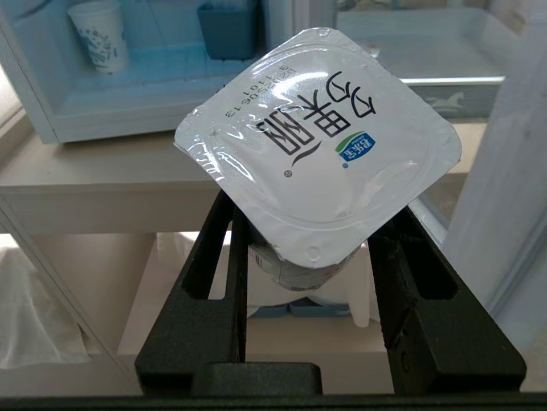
1. From where the camera sits, does the tabletop at (98, 165) lie nearer than pixel (73, 328)? Reply YES or NO.
YES
2. Estimate the distance from the camera to pixel (539, 64). Roughly is fine.
6 in
3. How far away does pixel (523, 187) sit from the point where this was shot? Roughly is fine.
7 in
4. how far past pixel (485, 105) is pixel (137, 53), depth-wise
Roughly is fine.
4 in
5. Does pixel (119, 68) lie beyond 10 in of the camera? Reply YES or NO.
YES
6. Let me know the depth of pixel (14, 120). Roughly is fine.
22 in
7. How far would I have to move to get from pixel (485, 105) to the tabletop at (98, 165) in a straight line? Roughly is fine.
21 in
